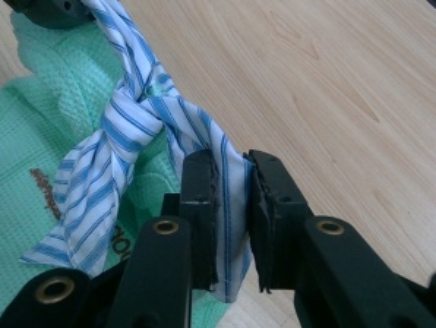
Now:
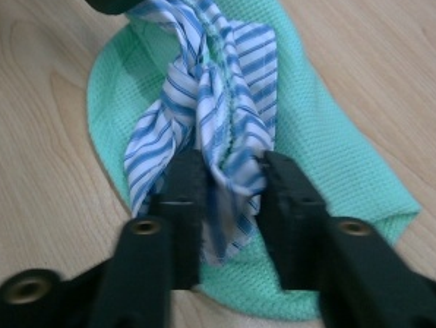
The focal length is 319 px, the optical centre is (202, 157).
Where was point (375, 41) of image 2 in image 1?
[247, 112]
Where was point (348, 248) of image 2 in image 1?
on the gripper
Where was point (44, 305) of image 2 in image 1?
on the gripper
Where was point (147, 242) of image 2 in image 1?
on the gripper
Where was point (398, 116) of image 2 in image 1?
hidden
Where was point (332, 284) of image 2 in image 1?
on the gripper
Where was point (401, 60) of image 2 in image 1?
[269, 131]
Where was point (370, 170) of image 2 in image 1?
hidden
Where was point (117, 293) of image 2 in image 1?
on the gripper
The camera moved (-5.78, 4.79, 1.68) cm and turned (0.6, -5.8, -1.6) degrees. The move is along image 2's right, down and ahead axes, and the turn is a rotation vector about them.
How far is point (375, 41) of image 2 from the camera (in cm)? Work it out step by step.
Same point in image 1: (247, 112)
Lens distortion: small
Without the rotation = (247, 112) rotated by (-0.6, 5.8, 1.6) degrees = (282, 116)
Disparity in x = 282 - 375 = -93 px
Pixels from centre = 282 - 202 = 80 px
Depth = (focal length × move right - pixels from centre × move ahead) / disparity = (319 × (-5.78) - 80 × 1.68) / (-93) = (-1843.82 - 134.4) / (-93) = -1978.22 / (-93) = 21.3 cm
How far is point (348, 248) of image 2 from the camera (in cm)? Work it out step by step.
Same point in image 1: it moves with the camera, so can't triangulate
Depth ≈ 6.0 cm
